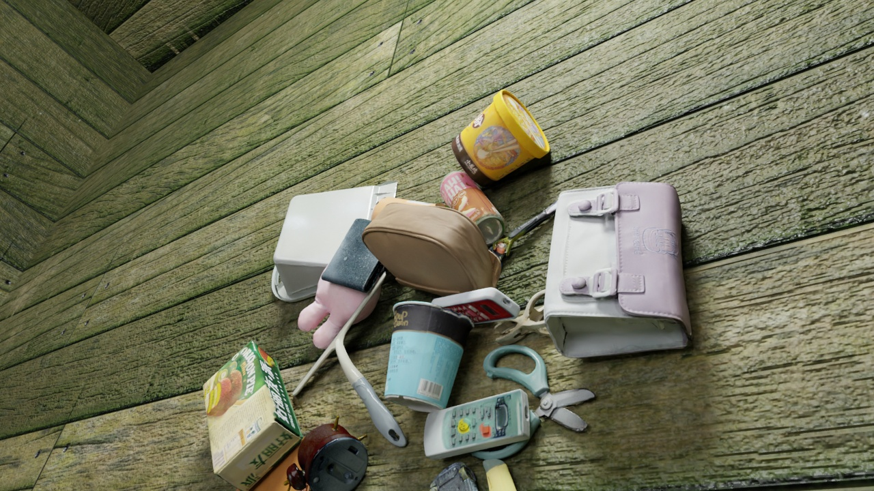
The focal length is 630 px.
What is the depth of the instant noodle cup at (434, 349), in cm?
80.4
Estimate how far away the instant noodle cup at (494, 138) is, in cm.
97.2
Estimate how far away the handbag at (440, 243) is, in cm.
88.2
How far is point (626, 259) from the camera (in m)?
0.659
